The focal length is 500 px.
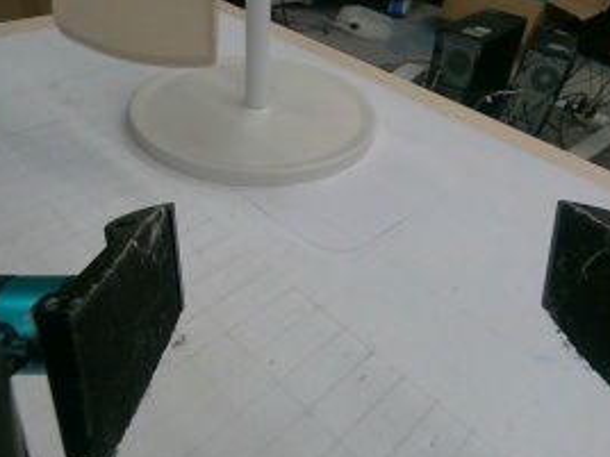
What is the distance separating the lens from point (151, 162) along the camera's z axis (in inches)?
14.44

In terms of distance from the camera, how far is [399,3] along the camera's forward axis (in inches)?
111.66

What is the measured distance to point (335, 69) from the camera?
0.525 m

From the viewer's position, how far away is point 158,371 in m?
0.236

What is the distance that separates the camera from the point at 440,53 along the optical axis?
166.5 cm

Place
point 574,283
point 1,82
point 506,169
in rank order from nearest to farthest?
point 574,283 → point 506,169 → point 1,82

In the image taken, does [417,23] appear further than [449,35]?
Yes

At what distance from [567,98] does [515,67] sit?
0.392 m

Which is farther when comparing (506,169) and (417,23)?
(417,23)

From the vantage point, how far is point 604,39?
2402mm

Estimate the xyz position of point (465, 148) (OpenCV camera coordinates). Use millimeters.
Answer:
(137, -68, 418)

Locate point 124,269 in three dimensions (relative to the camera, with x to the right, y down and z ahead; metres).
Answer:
(-0.028, 0.006, 0.079)

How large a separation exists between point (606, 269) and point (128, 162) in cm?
34.0

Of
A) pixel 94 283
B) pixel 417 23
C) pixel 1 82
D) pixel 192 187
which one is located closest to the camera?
pixel 94 283

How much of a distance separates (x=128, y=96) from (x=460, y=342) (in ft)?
1.148

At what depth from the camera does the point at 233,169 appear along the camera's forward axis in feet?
1.144

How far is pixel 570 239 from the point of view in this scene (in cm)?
9.3

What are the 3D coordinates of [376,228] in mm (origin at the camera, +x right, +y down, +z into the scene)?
(48, 0, 329)

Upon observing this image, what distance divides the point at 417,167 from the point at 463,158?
4.5 centimetres

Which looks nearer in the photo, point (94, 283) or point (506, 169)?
point (94, 283)

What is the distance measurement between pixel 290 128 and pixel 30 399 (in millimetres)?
260

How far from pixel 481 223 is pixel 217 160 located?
19.2 cm

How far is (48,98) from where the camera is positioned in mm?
429
